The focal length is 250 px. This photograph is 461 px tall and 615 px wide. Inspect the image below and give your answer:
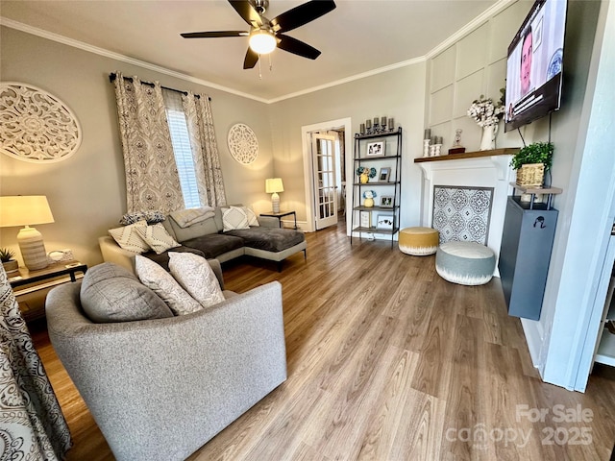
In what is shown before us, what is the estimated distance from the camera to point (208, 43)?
2.79 metres

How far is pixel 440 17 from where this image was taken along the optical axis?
260 cm

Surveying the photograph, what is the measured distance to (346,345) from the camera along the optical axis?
1782 millimetres

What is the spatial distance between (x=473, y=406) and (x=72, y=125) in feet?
13.8

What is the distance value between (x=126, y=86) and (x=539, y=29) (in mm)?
3962

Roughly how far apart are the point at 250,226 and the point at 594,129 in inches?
140

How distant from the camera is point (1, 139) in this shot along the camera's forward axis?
2.28 m

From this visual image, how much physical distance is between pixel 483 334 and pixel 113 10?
4.11 metres

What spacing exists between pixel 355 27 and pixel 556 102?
85.7 inches

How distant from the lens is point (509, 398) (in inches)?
51.7

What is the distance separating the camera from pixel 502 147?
2648 mm

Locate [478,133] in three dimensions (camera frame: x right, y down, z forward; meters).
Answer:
(2.03, -1.16, 2.91)

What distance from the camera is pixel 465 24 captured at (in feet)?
9.07

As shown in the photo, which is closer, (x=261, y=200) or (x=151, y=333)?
(x=151, y=333)

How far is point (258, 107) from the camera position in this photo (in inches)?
192

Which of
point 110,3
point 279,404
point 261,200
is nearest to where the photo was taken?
point 279,404

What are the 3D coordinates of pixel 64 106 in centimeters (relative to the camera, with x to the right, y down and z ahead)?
(-256, -131, 259)

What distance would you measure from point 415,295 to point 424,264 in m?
0.88

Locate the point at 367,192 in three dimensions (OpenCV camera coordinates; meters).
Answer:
(1.07, -0.67, 4.36)

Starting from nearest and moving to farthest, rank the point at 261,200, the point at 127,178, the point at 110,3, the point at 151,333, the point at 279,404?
the point at 151,333, the point at 279,404, the point at 110,3, the point at 127,178, the point at 261,200

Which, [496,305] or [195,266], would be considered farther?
[496,305]

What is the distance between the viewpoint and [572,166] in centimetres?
129

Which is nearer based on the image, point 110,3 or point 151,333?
point 151,333
